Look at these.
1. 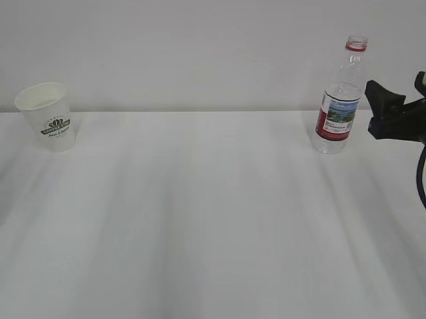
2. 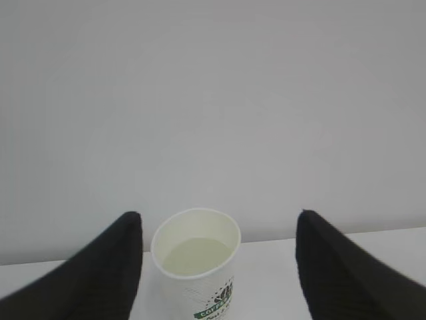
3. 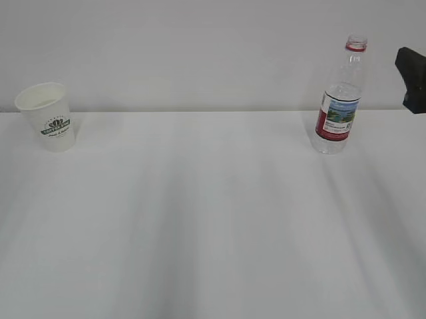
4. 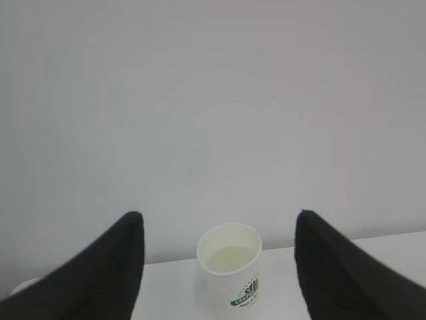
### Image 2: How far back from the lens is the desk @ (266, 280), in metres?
0.403 meters

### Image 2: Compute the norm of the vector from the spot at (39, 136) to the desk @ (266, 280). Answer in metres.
0.321 meters

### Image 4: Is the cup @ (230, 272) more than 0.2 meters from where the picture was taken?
Yes

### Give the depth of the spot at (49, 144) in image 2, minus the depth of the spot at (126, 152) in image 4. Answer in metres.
-0.106 meters

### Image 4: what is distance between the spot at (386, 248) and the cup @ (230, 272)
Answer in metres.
0.307 meters

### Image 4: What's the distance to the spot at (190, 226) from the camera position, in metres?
0.572 meters

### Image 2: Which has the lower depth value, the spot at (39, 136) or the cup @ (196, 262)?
The cup @ (196, 262)

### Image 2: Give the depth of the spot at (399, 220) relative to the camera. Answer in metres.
0.501 meters

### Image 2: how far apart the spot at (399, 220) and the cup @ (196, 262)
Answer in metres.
0.347 meters

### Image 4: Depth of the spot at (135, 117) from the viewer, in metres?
0.468 meters

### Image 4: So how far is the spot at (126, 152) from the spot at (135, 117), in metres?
0.060 meters

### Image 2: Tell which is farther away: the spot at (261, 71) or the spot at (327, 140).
The spot at (327, 140)

